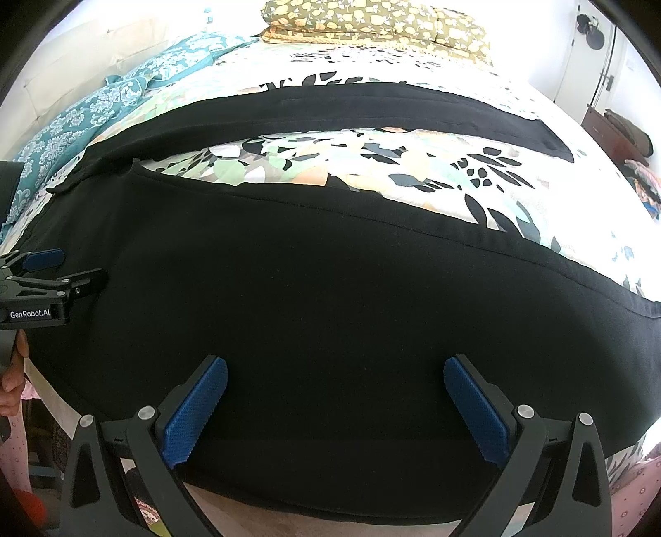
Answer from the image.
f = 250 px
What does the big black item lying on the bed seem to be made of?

It seems to be made of smooth woven fabric.

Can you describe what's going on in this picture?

A black cloth item with a long strap is spread on a bed with a floral-print cover, with gripper jaws with blue pads in front of it and another gripper device at the left edge.

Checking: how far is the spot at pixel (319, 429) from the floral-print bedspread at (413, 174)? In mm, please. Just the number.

188

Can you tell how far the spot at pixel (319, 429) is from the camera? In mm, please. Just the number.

92

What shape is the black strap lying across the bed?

A long, curved band

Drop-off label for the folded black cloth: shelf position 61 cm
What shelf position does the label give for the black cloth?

The label gives a shelf position of 61 cm.

